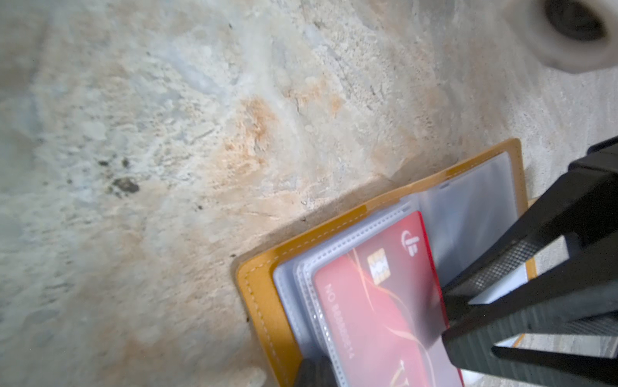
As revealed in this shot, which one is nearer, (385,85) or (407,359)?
(407,359)

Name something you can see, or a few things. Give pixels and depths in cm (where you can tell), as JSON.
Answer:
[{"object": "card holder", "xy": [261, 297], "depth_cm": 8.5}, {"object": "clear sleeves", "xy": [289, 297]}, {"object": "red card", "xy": [381, 317], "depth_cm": 9.2}]

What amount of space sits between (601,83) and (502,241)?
28.4 centimetres

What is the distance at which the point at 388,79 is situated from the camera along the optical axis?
0.415 ft

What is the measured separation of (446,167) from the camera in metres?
0.142

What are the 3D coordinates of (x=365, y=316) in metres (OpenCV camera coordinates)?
(0.020, 0.042, 0.089)

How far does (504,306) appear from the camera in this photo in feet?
0.277

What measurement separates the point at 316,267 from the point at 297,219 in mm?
21

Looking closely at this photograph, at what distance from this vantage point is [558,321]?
2.97 inches

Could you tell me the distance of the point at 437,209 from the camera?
0.117 metres

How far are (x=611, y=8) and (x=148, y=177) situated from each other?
128mm

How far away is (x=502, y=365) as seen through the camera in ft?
0.285

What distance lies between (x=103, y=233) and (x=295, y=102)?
0.073 meters

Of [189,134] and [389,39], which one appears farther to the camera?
[389,39]

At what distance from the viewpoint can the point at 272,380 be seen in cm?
8.8

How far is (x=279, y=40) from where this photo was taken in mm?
102

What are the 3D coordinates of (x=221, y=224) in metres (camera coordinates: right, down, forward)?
(-0.029, 0.010, 0.086)

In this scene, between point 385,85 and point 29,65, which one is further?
point 385,85
